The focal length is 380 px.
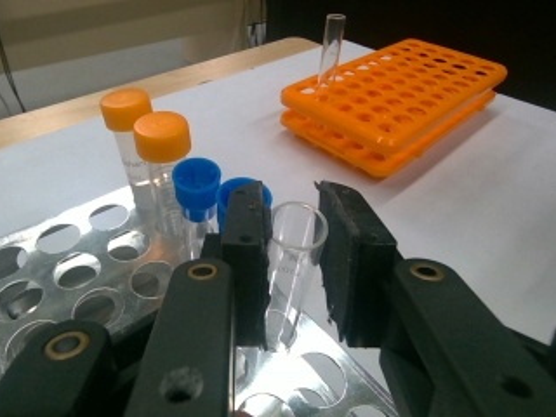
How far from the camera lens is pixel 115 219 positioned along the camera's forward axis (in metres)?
0.173

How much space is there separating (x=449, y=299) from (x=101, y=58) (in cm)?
182.5

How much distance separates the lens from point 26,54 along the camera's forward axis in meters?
1.273

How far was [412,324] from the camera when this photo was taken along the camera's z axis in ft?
0.216

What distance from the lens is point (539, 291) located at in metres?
0.260

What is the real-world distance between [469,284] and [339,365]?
6.51 inches

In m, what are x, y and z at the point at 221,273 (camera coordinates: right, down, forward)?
(-0.011, 0.013, 0.072)

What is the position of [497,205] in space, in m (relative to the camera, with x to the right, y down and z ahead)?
(0.181, -0.002, 0.324)

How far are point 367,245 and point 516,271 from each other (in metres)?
0.243

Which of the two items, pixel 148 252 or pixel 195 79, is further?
pixel 195 79

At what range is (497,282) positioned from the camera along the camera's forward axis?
0.859ft

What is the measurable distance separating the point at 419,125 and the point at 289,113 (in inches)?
4.66

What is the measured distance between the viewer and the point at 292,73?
1.656 feet

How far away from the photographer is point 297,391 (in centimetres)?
12.4

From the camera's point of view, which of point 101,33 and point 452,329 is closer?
point 452,329

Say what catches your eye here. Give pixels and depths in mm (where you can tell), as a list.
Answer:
- metal rack (49, 268): 150 mm
- uncapped clear tube (289, 261)
- orange rack (405, 96): 366 mm

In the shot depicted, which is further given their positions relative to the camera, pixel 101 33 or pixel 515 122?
pixel 101 33

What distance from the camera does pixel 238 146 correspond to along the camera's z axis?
36.3 centimetres
